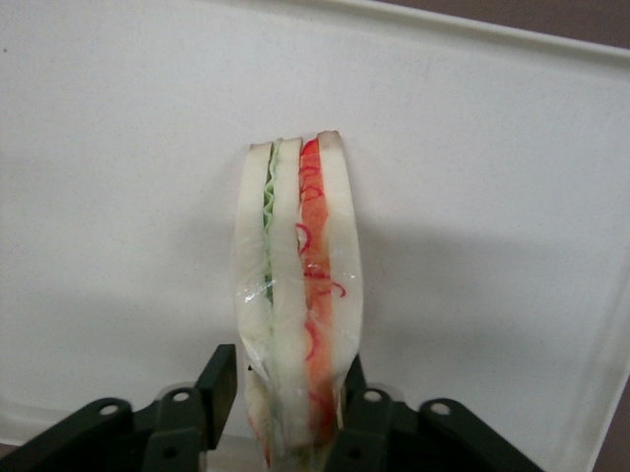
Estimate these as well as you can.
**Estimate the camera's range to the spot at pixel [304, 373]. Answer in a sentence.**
The z-distance from the camera to the spot at pixel [304, 373] is 12.8 centimeters.

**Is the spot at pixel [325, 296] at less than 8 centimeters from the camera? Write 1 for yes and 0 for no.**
0

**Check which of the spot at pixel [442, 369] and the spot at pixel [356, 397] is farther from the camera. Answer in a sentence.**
Measured from the camera, the farther of the spot at pixel [442, 369] and the spot at pixel [356, 397] is the spot at pixel [442, 369].

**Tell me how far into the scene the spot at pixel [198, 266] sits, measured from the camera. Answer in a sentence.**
The spot at pixel [198, 266] appears at a camera distance of 21.1 centimeters.

